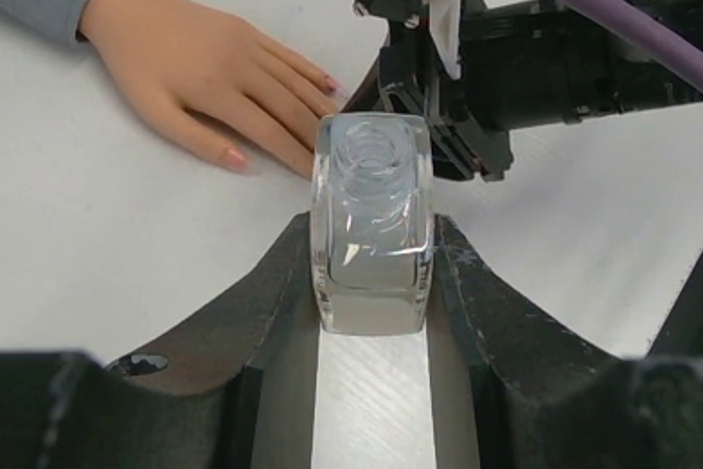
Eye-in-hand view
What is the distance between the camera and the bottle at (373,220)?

About 12.2 cm.

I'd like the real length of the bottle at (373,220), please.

About 4.3 cm.

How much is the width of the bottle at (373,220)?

About 2.1 cm.

